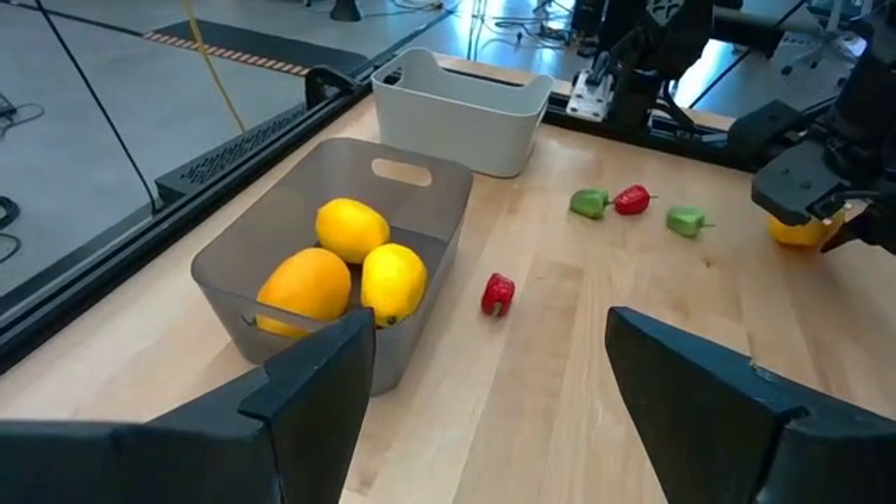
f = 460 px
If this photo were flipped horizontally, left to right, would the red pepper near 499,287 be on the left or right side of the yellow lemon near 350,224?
Left.

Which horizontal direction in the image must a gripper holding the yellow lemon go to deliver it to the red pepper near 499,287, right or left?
Right.

